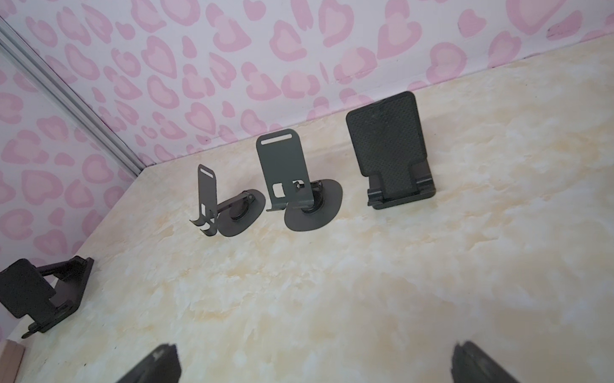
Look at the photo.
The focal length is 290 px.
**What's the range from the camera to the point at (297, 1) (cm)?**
44.0 cm.

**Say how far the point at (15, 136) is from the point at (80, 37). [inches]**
9.5 in.

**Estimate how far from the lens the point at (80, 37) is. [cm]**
58.1 cm.

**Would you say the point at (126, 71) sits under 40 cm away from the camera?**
No.

